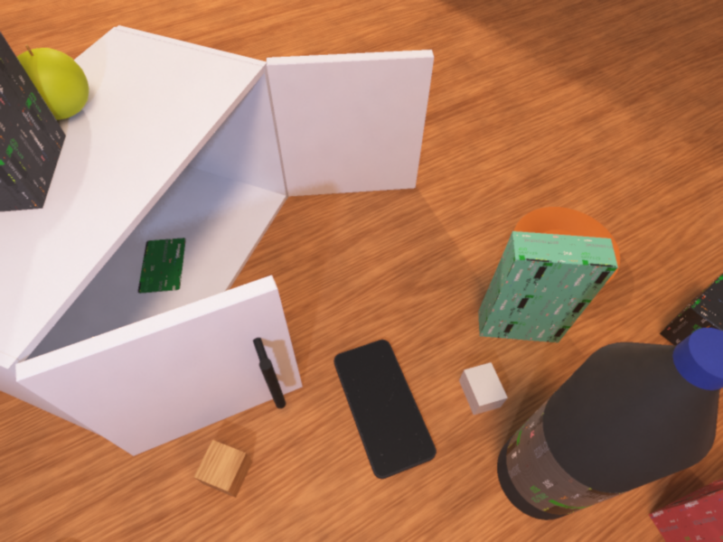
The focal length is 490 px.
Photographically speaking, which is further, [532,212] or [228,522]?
[532,212]

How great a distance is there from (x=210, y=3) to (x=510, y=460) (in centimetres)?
105.8

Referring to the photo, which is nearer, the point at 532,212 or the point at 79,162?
the point at 79,162

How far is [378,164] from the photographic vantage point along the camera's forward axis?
2.290 feet

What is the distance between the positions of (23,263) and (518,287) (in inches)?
17.94

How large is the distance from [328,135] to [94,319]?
0.378 m

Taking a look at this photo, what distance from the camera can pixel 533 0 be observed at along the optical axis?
1.062m

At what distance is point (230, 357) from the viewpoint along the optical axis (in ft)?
1.453

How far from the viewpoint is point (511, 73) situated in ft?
3.000

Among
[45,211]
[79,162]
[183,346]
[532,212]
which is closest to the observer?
[183,346]

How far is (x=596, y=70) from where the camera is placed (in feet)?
3.023

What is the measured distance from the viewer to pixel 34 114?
431 mm

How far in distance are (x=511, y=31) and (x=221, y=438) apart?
0.936 metres

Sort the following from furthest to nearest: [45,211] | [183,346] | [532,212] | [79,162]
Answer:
[532,212], [79,162], [45,211], [183,346]

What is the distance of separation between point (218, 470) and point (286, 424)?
90 mm

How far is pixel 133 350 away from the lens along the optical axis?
372mm

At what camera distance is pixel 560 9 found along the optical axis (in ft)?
3.421

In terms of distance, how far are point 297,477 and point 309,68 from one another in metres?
0.455

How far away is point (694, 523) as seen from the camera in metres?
0.439

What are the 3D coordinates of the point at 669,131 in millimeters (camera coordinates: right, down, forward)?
(522, -237, 828)

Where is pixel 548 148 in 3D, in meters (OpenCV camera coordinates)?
(0.307, -0.201, 0.801)

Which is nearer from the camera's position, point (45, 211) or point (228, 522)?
point (45, 211)

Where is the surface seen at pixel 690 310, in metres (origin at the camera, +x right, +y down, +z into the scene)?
(0.377, 0.045, 0.559)
